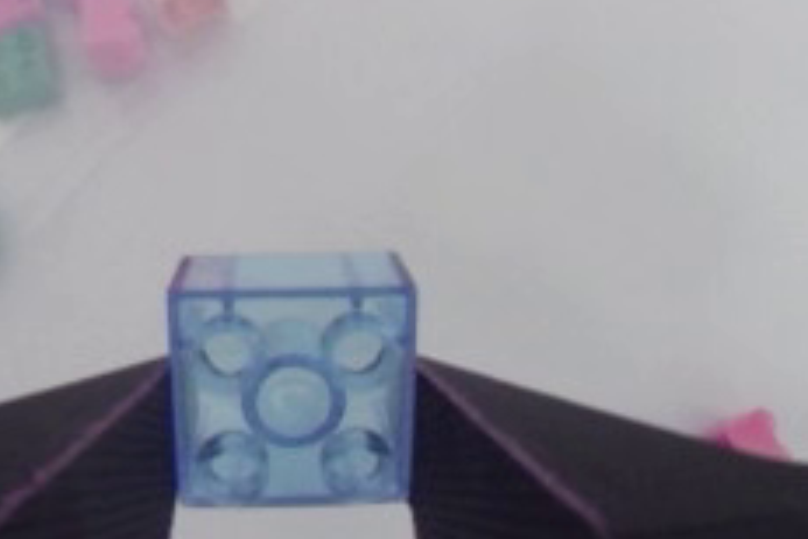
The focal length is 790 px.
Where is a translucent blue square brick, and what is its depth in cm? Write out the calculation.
Position in the image: (292, 323)
Edges: (292, 257), (292, 502)
Size in pixels = 502 - 257 = 245 px
Actual size ~ 3.3 cm
Distance from the camera = focal length * actual size / size in pixels = 790 * 3.3 / 245 = 10.6 cm
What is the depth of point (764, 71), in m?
0.337
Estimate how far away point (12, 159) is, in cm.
27.2
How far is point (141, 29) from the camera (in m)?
0.293
